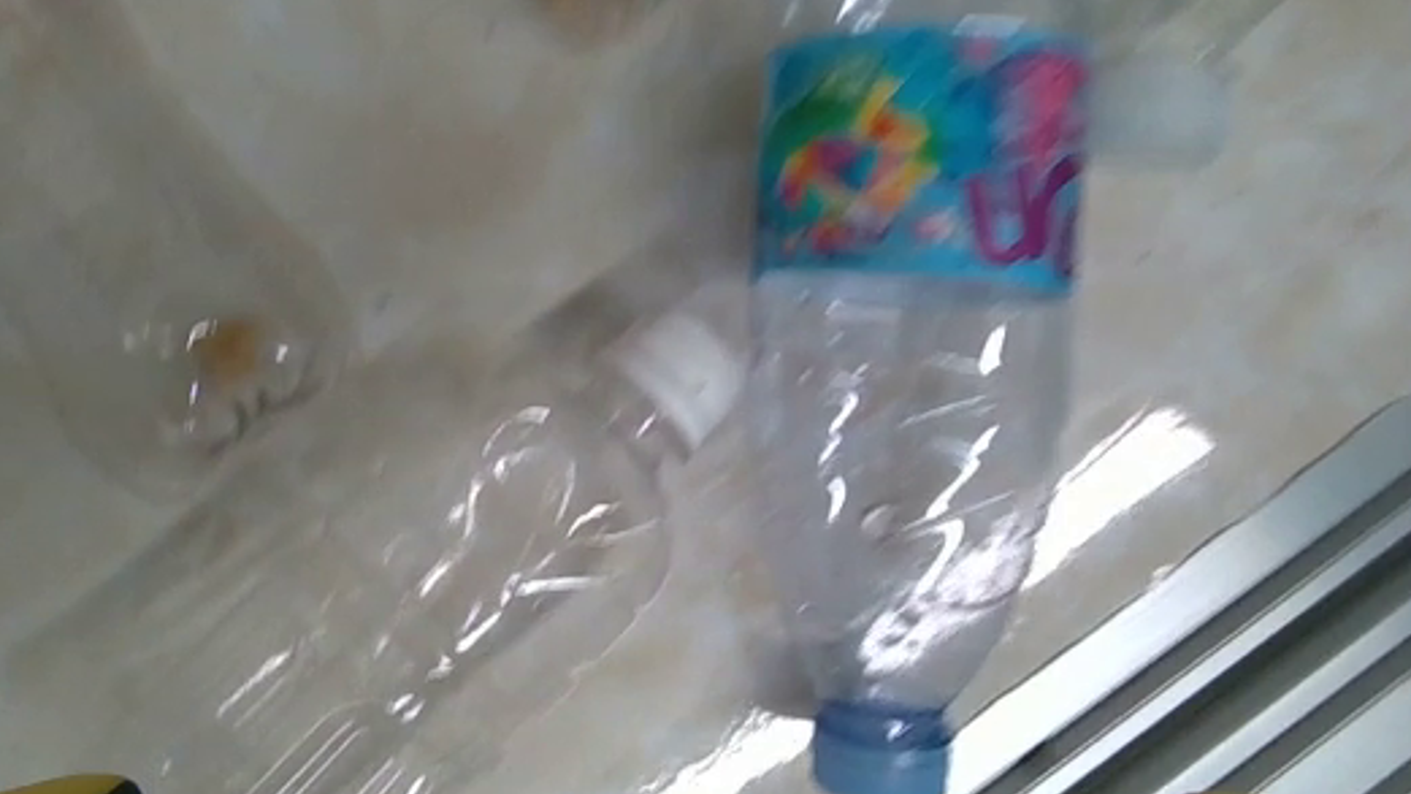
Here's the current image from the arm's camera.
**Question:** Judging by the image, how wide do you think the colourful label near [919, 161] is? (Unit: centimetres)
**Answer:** 6.3 centimetres

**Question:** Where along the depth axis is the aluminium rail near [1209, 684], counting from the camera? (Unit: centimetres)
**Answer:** 29.0 centimetres

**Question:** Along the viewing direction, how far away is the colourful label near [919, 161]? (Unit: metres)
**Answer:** 0.201 metres

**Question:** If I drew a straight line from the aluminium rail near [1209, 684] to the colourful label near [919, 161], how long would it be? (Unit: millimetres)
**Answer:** 180 millimetres

